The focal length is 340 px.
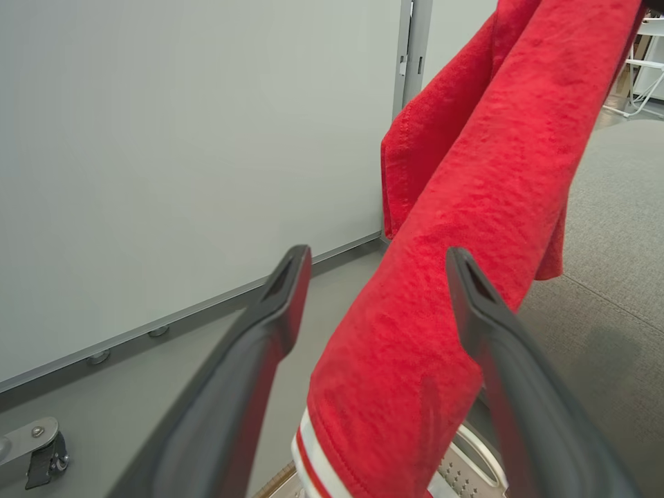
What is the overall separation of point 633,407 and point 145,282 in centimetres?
70.0

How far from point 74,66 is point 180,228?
0.264 meters

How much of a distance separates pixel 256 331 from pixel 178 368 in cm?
67.0

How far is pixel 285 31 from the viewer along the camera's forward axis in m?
0.528

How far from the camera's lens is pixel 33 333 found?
0.543m

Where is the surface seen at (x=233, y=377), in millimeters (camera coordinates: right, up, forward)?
(-19, -25, 68)

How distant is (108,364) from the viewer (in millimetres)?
667

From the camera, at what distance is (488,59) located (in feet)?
0.665

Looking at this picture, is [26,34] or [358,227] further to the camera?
[358,227]

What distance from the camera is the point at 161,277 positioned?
619 mm

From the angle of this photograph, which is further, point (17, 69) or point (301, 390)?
point (301, 390)

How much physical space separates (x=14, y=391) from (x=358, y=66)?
853mm

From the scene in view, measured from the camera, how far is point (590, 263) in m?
0.355

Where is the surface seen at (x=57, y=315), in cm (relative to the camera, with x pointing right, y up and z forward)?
(-42.2, -10.2, 55.0)

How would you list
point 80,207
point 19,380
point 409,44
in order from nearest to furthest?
point 80,207 → point 19,380 → point 409,44

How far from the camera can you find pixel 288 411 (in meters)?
0.580

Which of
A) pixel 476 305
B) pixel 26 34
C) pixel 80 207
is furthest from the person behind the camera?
pixel 80 207

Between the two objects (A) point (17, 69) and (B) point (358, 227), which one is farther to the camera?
(B) point (358, 227)

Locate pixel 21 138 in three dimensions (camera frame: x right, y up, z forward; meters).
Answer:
(-0.377, 0.134, 0.425)

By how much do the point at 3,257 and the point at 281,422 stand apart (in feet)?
1.506

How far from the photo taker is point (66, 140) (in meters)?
0.450

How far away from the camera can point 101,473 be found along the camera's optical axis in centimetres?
51.2

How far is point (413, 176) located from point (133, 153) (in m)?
0.439
